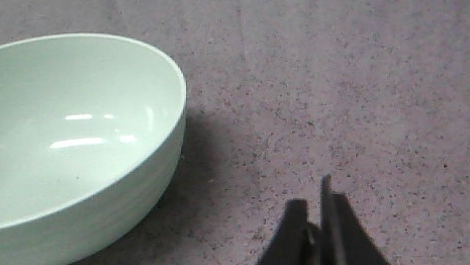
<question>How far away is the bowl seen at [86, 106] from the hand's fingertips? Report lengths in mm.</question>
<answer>360 mm</answer>
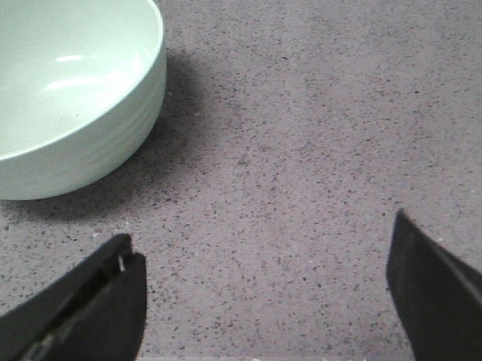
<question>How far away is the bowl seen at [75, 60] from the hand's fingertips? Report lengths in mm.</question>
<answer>334 mm</answer>
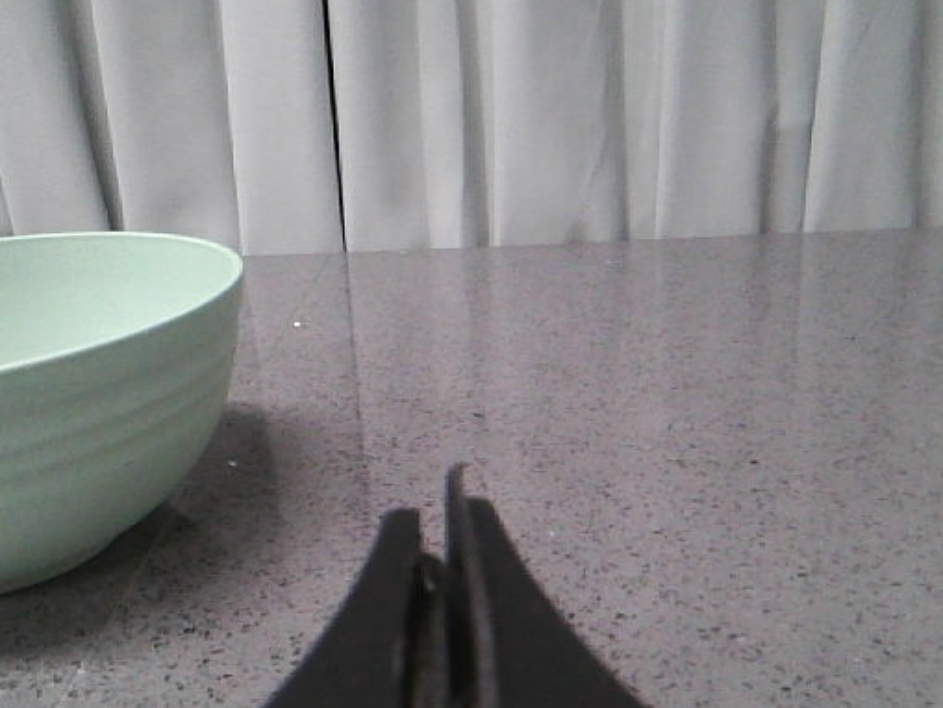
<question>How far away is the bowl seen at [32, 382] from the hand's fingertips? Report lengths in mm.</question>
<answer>176 mm</answer>
